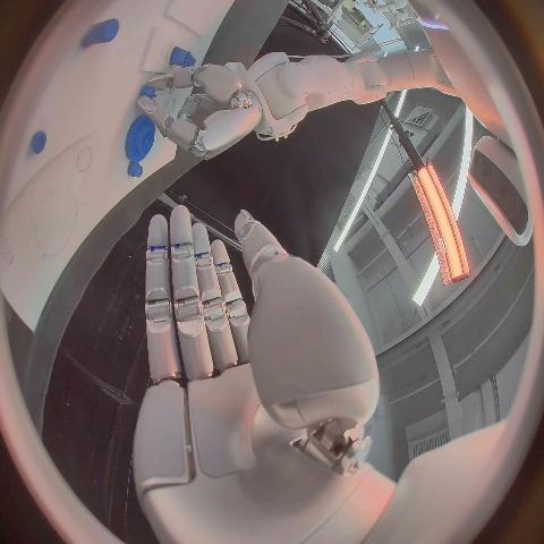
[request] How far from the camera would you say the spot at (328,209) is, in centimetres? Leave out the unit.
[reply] 111.5
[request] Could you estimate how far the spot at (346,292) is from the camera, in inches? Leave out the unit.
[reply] 78.4
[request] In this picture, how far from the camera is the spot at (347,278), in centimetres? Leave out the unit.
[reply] 225.6
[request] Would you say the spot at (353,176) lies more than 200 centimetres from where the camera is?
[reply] No.
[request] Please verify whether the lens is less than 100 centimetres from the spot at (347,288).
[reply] No.
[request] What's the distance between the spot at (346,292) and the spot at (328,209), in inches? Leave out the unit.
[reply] 49.9
